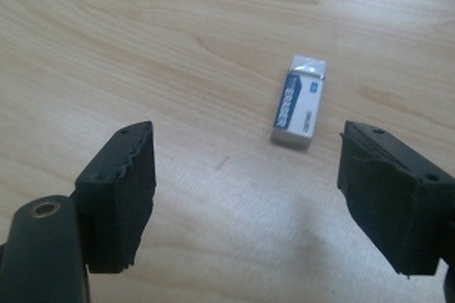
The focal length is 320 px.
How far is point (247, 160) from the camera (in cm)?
14.5
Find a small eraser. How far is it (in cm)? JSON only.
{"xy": [297, 111], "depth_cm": 14.3}
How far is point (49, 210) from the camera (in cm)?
6.5
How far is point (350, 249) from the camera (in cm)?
12.5
